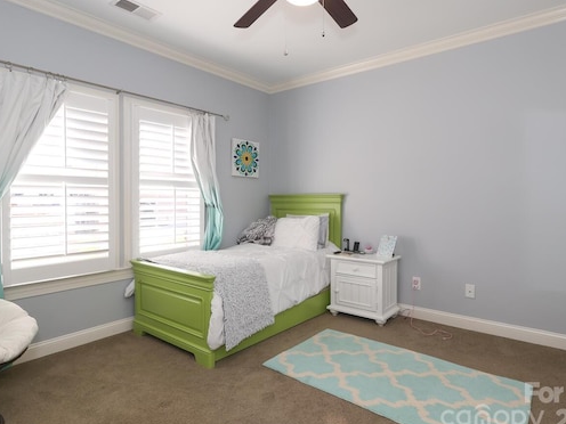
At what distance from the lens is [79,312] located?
9.21ft

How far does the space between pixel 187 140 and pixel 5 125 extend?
1517mm

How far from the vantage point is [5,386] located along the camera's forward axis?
85.7 inches

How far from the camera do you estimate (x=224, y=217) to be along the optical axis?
3.96 meters

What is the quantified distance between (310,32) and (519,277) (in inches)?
107

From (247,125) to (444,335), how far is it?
301cm

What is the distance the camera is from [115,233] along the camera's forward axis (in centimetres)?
300

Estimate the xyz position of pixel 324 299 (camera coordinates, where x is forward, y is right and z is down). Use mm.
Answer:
(3642, 425, 892)

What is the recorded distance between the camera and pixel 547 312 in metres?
2.85

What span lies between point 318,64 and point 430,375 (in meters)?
3.09

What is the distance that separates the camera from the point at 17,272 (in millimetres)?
2460

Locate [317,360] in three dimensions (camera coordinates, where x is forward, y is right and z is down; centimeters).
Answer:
(256, 25, 107)

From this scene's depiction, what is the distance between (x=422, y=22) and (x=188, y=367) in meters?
3.23

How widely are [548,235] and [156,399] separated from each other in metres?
3.07

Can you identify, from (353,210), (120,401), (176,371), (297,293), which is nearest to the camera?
(120,401)

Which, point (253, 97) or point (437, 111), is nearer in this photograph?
point (437, 111)

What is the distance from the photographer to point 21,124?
7.93ft

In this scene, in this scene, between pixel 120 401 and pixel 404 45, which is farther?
pixel 404 45

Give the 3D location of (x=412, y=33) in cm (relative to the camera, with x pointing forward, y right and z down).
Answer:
(309, 114, -157)

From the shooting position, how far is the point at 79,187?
8.98ft

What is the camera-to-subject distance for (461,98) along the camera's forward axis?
10.5ft

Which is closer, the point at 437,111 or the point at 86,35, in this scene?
the point at 86,35

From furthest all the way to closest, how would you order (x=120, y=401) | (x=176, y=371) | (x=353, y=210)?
(x=353, y=210)
(x=176, y=371)
(x=120, y=401)
